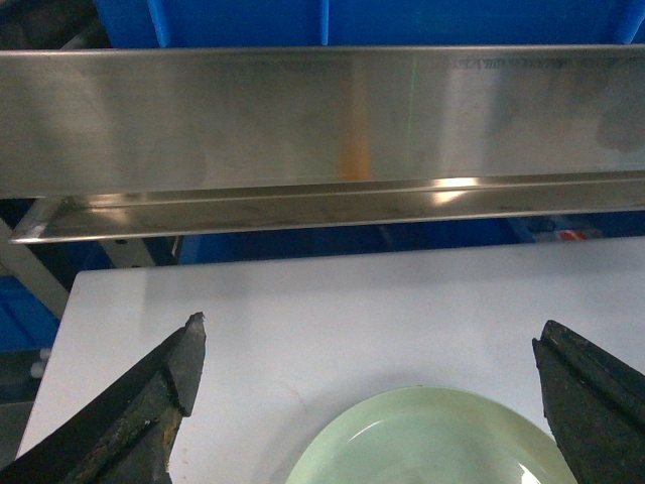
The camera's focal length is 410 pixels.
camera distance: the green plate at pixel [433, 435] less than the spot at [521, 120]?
No.

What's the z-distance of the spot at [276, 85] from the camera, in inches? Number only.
7.0

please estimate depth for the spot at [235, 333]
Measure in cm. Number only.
28.0

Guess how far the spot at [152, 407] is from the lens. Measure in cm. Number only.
7.6

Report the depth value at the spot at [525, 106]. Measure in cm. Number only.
19.9

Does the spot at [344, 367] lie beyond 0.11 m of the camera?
Yes.

